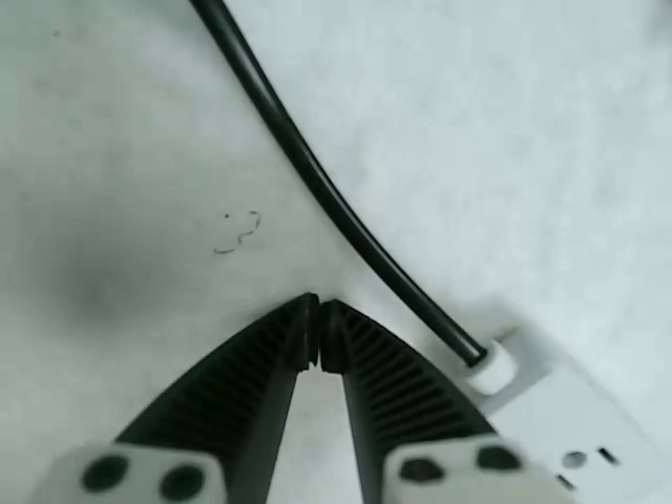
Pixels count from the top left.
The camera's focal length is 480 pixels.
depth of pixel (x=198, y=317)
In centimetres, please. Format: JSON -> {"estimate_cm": 13.2}
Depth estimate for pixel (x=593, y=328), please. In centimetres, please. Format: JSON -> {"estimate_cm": 12.8}
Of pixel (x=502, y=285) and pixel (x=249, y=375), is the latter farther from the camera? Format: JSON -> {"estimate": false}
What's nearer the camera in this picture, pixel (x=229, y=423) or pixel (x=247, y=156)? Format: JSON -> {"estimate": "pixel (x=229, y=423)"}
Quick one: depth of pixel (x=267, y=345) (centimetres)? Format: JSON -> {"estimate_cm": 10.6}
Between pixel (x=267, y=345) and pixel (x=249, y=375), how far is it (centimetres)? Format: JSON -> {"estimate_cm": 1.0}
